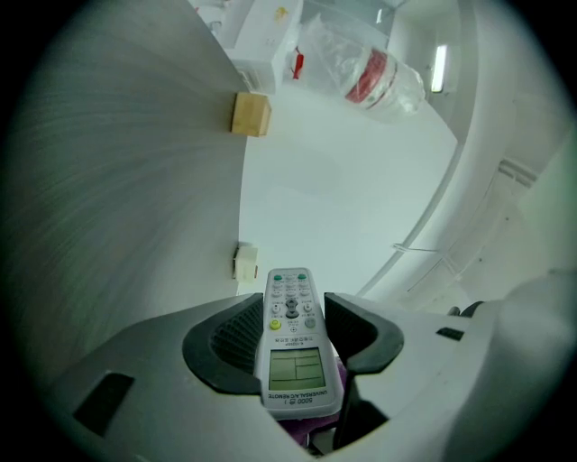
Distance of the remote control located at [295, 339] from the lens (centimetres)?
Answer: 7
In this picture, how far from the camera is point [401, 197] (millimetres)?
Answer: 761
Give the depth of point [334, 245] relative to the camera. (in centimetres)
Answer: 94
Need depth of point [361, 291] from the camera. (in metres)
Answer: 1.42
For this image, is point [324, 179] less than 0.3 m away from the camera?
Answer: Nope
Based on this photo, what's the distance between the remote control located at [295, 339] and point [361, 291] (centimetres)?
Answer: 172
